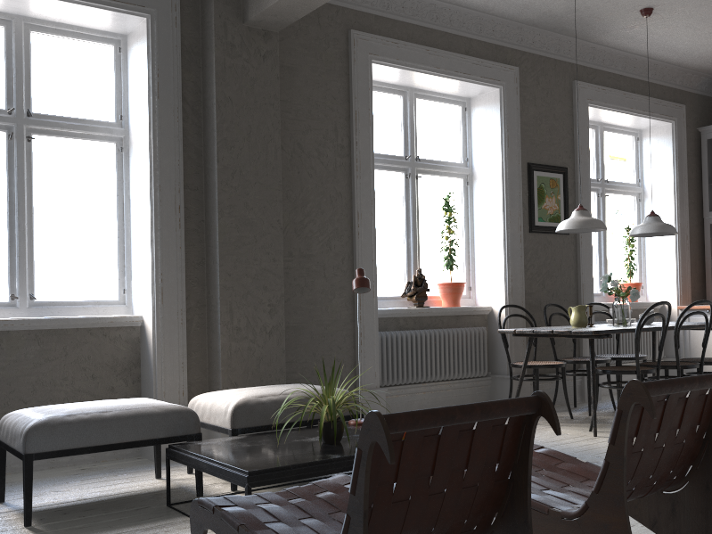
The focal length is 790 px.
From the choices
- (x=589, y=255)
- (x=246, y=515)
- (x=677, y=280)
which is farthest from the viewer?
(x=677, y=280)

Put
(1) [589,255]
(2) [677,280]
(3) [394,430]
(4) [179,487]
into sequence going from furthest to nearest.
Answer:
(2) [677,280], (1) [589,255], (4) [179,487], (3) [394,430]

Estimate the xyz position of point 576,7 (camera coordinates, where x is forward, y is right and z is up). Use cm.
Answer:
(641, 179, 210)

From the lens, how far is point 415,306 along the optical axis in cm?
642

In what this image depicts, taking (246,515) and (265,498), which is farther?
(265,498)

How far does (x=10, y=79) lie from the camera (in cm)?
493

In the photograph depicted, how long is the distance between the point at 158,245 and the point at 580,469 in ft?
10.3

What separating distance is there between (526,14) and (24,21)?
3.84 meters

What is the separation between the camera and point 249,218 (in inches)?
202

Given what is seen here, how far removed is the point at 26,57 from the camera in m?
4.99

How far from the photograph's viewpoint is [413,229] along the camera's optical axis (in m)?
6.64

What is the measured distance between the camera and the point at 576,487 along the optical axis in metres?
2.57

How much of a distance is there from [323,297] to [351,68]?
171cm

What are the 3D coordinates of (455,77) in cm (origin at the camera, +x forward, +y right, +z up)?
(648, 82, 155)

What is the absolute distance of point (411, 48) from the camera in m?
6.21

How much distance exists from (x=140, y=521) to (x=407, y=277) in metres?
3.59

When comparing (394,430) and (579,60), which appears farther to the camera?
(579,60)

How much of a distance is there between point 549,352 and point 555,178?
5.15 ft

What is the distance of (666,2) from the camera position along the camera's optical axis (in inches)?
249

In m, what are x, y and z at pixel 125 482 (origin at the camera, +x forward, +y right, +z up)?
(4.28, -1.25, -1.17)

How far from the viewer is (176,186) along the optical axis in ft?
16.6

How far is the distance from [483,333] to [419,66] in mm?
2278

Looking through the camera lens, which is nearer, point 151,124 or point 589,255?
point 151,124
